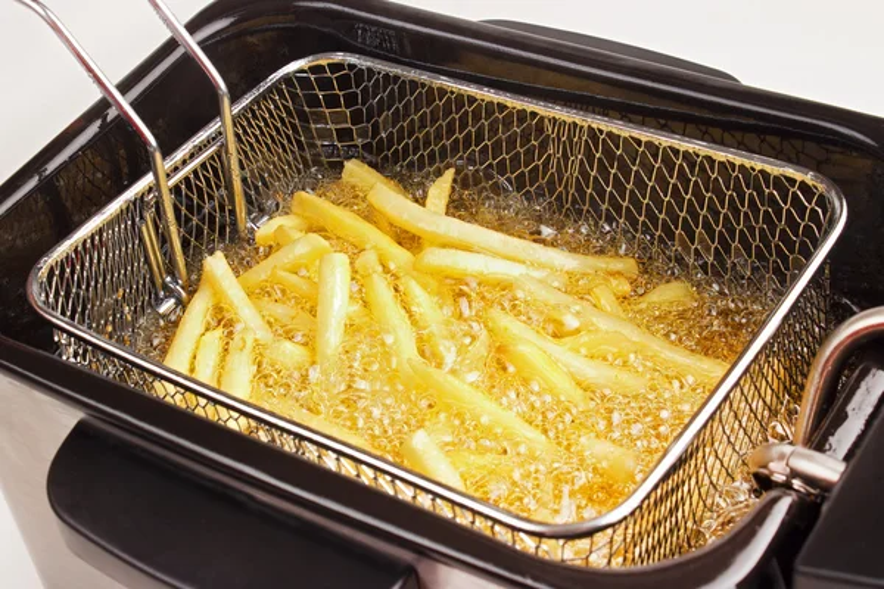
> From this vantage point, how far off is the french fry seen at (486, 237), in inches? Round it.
22 inches
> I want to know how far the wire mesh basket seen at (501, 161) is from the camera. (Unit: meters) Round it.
0.62 meters
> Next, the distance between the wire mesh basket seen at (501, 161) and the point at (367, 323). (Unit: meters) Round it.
0.09 meters
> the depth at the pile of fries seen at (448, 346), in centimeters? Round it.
55 centimeters
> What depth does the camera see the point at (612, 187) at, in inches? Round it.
24 inches
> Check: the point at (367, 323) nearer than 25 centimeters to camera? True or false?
false
